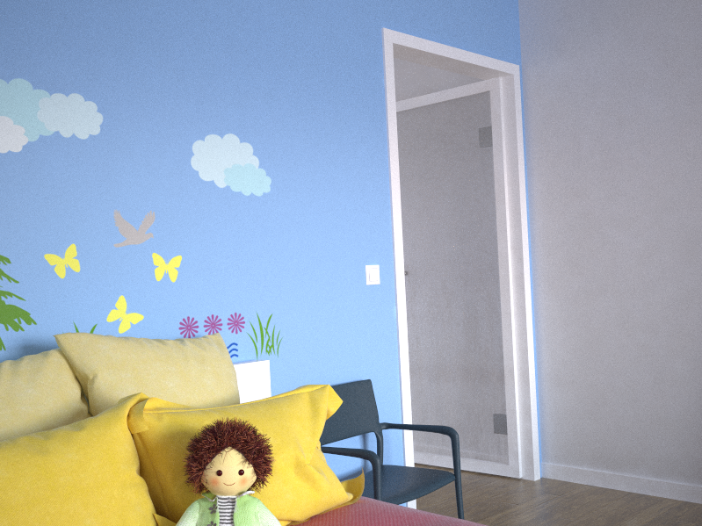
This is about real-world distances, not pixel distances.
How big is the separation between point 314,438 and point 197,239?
903 mm

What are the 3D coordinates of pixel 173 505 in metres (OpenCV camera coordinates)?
(-0.41, 0.56, 1.79)

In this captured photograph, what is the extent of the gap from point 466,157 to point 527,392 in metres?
1.27

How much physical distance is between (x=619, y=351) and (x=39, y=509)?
291 cm

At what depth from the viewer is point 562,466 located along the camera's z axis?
3936 mm

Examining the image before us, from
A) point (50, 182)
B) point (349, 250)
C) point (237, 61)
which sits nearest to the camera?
point (50, 182)

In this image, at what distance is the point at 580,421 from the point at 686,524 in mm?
775

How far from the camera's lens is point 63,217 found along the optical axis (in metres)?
2.28

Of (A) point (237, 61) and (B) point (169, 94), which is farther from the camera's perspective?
(A) point (237, 61)

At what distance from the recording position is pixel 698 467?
3473 millimetres

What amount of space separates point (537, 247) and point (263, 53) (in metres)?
1.87

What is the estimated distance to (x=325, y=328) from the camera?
300cm

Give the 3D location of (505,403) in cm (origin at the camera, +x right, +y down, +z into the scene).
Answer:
(80, 73, 404)

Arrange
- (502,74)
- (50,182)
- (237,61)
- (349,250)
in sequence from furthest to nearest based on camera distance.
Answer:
(502,74), (349,250), (237,61), (50,182)

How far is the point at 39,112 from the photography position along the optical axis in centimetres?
224

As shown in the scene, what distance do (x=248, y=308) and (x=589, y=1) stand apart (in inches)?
91.8

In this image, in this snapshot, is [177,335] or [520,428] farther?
[520,428]

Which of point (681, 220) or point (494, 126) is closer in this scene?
point (681, 220)

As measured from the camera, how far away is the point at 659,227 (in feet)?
11.7

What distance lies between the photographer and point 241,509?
5.48 feet

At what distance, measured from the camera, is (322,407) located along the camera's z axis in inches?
83.8

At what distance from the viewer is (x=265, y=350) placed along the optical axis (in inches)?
110

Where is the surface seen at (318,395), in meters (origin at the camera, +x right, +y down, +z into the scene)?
(-0.09, 0.37, 2.17)
